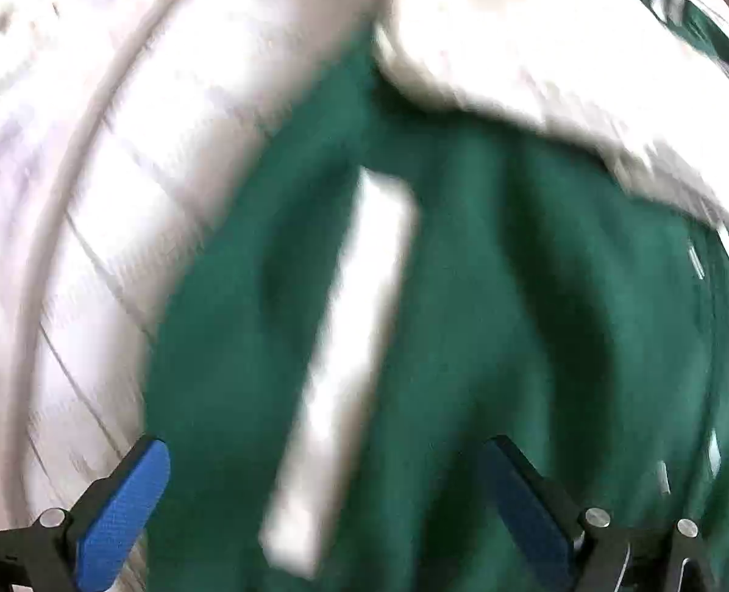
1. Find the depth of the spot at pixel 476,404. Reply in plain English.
The spot at pixel 476,404 is at a depth of 15.4 centimeters.
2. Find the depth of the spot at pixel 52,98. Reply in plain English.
The spot at pixel 52,98 is at a depth of 23.7 centimeters.
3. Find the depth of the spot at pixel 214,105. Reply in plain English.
The spot at pixel 214,105 is at a depth of 22.3 centimeters.
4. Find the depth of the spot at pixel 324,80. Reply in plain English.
The spot at pixel 324,80 is at a depth of 19.0 centimeters.
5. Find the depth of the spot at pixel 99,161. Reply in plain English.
The spot at pixel 99,161 is at a depth of 21.8 centimeters.
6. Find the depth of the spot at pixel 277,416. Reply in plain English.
The spot at pixel 277,416 is at a depth of 15.3 centimeters.
